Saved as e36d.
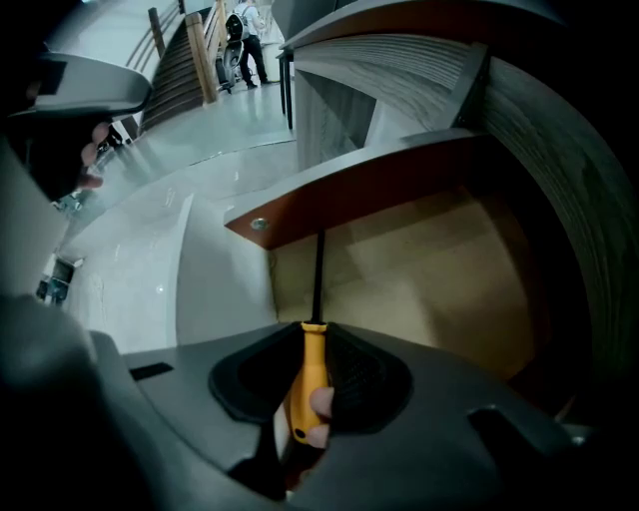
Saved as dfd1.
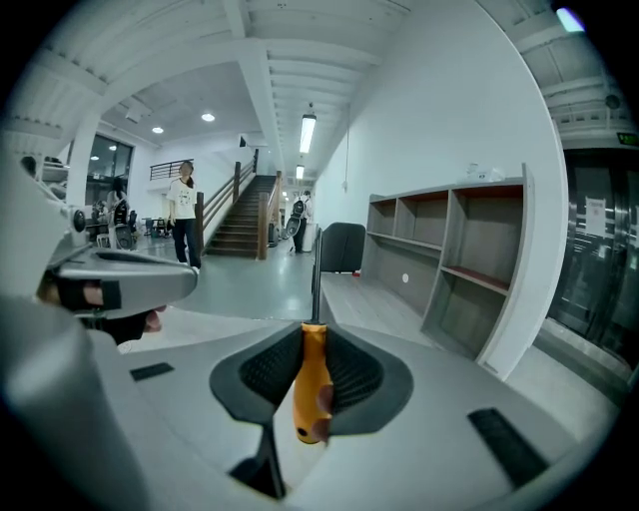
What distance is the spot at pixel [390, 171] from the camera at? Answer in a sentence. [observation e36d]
Along the camera's viewing axis, the spot at pixel [390, 171] is 8.2 cm out.
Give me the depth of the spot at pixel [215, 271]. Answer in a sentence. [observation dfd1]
The estimated depth of the spot at pixel [215, 271] from the camera is 199.5 cm.
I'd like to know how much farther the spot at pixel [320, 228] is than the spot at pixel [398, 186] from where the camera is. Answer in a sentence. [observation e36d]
With the spot at pixel [398, 186] set to zero depth, the spot at pixel [320, 228] sits at 3.1 cm.
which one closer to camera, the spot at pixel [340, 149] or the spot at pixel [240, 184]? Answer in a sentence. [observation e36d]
Between the spot at pixel [340, 149] and the spot at pixel [240, 184], the one closer to the camera is the spot at pixel [340, 149].
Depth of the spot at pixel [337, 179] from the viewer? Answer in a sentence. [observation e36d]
The spot at pixel [337, 179] has a depth from the camera of 8.2 cm.
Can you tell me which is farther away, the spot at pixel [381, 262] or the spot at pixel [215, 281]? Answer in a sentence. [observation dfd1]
Of the spot at pixel [381, 262] and the spot at pixel [215, 281], the more distant from the viewpoint is the spot at pixel [215, 281].
